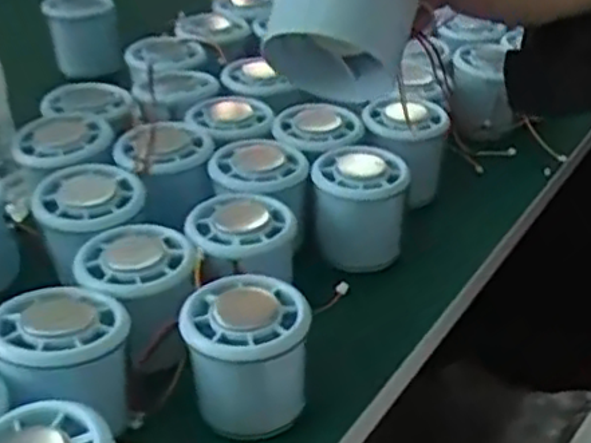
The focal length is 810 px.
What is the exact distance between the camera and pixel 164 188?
461 millimetres

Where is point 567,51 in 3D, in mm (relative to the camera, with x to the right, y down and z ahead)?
(127, -79, 375)

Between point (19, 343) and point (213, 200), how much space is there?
14.1 centimetres

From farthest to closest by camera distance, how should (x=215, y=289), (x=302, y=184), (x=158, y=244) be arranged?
(x=302, y=184) → (x=158, y=244) → (x=215, y=289)

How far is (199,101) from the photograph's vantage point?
0.554 metres

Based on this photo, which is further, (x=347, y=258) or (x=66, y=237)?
(x=347, y=258)

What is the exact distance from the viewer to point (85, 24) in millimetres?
753

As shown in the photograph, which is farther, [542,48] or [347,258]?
[347,258]

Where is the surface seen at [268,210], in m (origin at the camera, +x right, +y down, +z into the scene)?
(-0.014, -0.005, 0.443)

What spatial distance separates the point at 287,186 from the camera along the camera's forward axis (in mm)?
462

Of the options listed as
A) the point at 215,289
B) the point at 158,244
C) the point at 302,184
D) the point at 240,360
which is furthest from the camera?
the point at 302,184

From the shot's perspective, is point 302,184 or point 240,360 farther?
point 302,184

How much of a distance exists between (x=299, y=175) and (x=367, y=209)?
0.144 ft

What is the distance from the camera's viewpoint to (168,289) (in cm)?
38.9

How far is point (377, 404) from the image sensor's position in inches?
15.73

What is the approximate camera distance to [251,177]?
1.542ft

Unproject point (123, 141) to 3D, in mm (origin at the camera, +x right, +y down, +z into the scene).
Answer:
(-101, -47, 504)

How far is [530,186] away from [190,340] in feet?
1.098

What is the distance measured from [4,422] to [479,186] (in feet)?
1.254

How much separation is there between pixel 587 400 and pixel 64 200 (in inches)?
15.46

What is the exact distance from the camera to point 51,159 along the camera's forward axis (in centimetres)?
48.9

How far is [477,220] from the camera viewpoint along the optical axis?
585 mm

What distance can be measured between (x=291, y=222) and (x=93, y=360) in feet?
0.443
